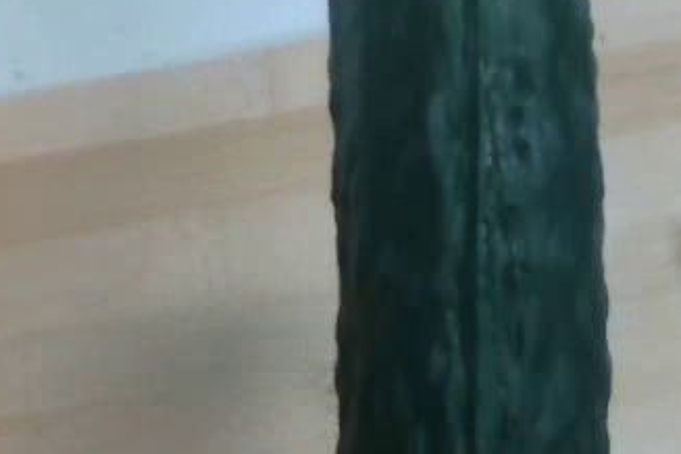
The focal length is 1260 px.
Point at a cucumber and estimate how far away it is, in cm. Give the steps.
Location: (475, 363)
Endpoints: (338, 335), (604, 331)
Span in the image = √((604 − 338)² + (335 − 331)²) = 266 px
Physical span ≈ 3.0 cm
Depth = focal length × physical span ÷ span in the image = 1260 × 3.0 ÷ 266 = 14.2 cm
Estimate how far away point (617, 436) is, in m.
0.329
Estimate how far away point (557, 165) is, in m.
0.139
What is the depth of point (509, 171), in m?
0.138
